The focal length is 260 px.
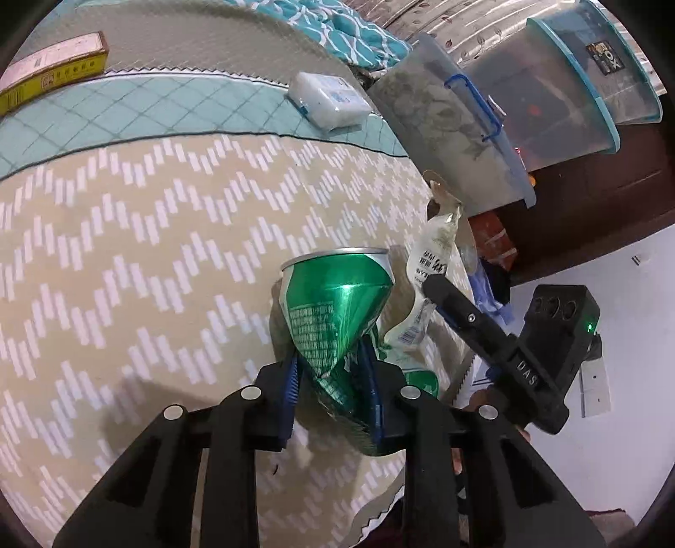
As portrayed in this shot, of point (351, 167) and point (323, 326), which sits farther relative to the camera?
point (351, 167)

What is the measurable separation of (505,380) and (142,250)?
21.7 centimetres

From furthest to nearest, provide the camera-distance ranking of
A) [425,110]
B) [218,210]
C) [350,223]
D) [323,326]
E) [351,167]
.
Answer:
[425,110] > [351,167] > [350,223] > [218,210] > [323,326]

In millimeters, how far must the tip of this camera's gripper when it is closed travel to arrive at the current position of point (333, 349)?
33

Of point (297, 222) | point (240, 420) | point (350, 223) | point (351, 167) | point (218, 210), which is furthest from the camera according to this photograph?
point (351, 167)

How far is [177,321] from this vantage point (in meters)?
0.10

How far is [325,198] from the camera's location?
0.19m

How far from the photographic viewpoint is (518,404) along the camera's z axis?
0.426 ft

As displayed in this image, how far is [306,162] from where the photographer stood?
19.1 cm

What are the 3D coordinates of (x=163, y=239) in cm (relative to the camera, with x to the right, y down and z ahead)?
(-8.0, -2.1, 10.5)

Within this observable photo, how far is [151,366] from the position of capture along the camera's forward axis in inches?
3.39

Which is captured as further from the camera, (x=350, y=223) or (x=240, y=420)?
(x=350, y=223)

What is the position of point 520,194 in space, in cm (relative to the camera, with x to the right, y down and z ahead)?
(40.2, -18.7, 41.6)

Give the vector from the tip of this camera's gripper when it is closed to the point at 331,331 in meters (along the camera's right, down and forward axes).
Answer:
(0.001, -0.016, -0.031)

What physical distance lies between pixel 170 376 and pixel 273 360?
5.3 centimetres

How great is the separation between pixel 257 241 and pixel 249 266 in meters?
0.02

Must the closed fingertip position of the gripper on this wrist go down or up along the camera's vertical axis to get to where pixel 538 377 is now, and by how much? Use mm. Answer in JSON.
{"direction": "down", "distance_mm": 25}

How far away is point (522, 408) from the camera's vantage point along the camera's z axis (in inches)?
4.99

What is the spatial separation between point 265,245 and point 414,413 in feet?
0.38

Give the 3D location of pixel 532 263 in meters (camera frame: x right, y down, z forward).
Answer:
(1.007, -0.098, 1.006)

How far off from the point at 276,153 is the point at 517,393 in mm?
238

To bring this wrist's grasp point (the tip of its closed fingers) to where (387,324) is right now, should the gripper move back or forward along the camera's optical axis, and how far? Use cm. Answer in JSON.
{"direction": "forward", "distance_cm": 6.3}

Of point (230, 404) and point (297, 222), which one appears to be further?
point (297, 222)

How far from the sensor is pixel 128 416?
0.234ft

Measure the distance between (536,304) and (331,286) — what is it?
0.22 meters

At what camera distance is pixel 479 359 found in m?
0.31

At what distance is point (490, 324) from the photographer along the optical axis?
0.14 metres
